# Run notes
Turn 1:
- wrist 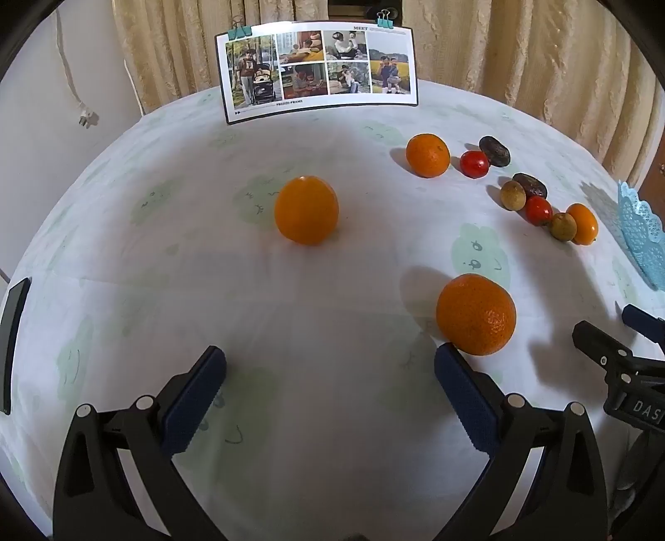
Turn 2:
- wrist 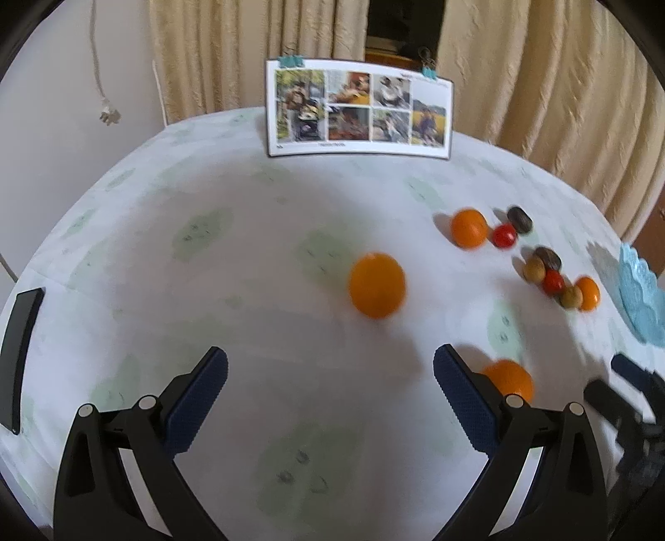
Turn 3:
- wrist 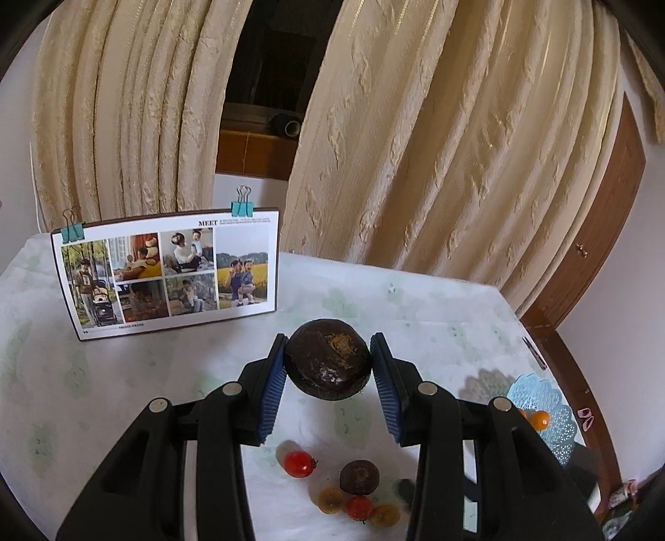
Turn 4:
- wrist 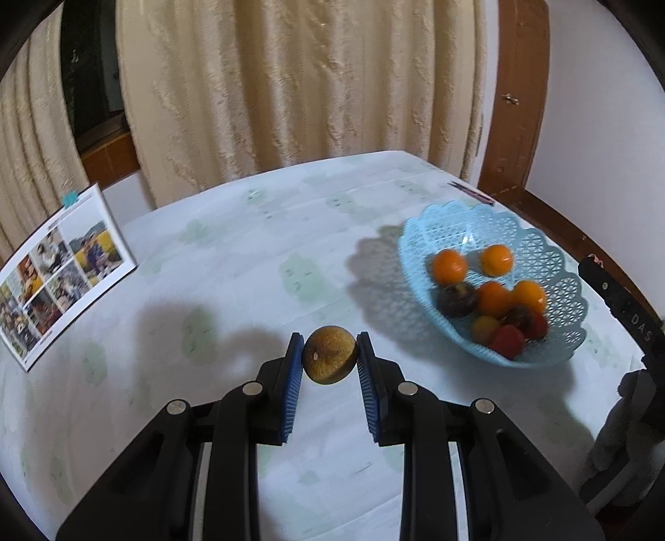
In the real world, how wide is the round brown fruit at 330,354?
Approximately 2.3 centimetres.
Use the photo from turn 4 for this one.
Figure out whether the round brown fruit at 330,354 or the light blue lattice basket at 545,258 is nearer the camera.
The round brown fruit is closer to the camera.
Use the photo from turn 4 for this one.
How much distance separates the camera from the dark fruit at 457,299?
Roughly 20.2 centimetres.
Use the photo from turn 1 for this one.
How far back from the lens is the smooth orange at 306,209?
It's about 13.3 centimetres away.
